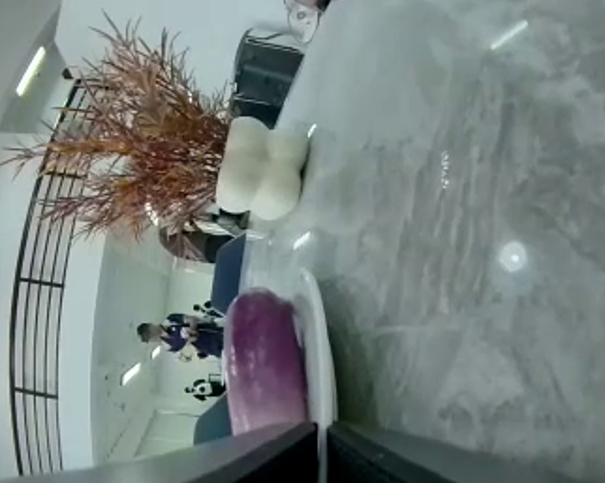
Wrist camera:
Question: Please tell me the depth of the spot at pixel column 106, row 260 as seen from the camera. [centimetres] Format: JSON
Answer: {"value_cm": 350.7}

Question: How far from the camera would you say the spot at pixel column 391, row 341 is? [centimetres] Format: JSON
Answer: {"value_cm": 10.0}

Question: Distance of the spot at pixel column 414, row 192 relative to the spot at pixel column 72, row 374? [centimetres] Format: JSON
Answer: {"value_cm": 458.8}

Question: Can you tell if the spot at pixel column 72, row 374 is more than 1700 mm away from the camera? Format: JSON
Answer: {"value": true}

